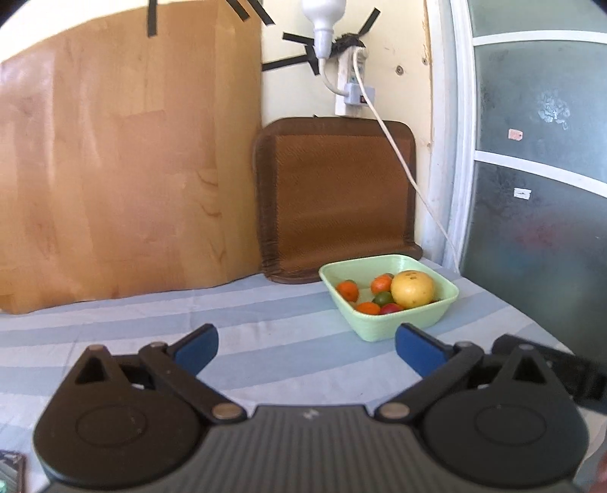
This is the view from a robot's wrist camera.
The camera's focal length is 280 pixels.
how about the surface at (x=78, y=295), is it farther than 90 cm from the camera No.
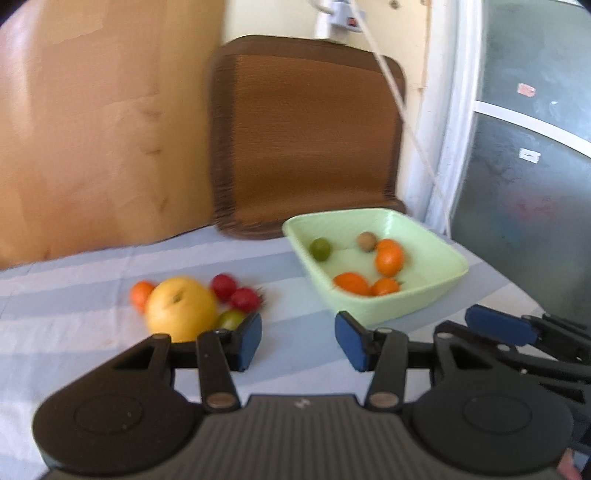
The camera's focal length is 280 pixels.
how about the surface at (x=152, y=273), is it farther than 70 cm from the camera No.
